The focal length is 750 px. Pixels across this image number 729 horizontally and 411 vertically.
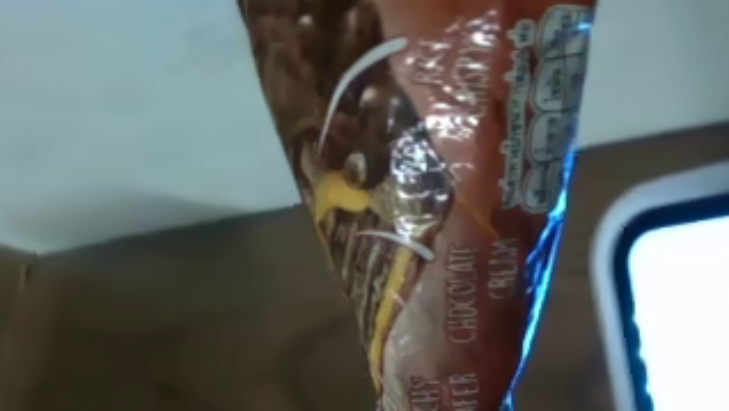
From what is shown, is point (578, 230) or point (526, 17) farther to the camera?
point (578, 230)

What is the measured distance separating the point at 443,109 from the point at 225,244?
490mm

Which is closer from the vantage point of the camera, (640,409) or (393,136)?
(393,136)

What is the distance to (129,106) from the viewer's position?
0.39 metres

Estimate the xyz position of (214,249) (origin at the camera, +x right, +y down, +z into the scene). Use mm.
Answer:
(-108, 32, 559)

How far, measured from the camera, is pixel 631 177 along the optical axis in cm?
30.7

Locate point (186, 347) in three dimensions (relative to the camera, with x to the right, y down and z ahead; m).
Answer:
(-0.124, 0.100, 0.541)

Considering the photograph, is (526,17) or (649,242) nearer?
(526,17)

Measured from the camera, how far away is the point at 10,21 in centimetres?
32.5

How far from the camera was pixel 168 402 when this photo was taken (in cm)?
53.4

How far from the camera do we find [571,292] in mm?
312

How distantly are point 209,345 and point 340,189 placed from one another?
1.525 ft

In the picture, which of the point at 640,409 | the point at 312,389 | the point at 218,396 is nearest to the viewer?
the point at 640,409

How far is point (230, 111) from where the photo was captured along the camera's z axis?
36.8 cm

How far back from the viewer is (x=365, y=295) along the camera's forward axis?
76 millimetres

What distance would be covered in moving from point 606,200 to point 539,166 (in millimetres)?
258

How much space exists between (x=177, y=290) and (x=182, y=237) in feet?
0.15

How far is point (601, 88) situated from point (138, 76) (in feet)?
0.68

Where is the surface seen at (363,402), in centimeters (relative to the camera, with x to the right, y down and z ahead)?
(0.1, 10.2, 38.7)

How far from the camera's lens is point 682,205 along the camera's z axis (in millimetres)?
190

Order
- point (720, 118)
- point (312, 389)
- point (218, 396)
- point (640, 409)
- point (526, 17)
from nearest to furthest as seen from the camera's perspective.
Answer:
1. point (526, 17)
2. point (640, 409)
3. point (720, 118)
4. point (312, 389)
5. point (218, 396)

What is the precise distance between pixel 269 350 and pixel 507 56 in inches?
16.38

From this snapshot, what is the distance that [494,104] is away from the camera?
69mm
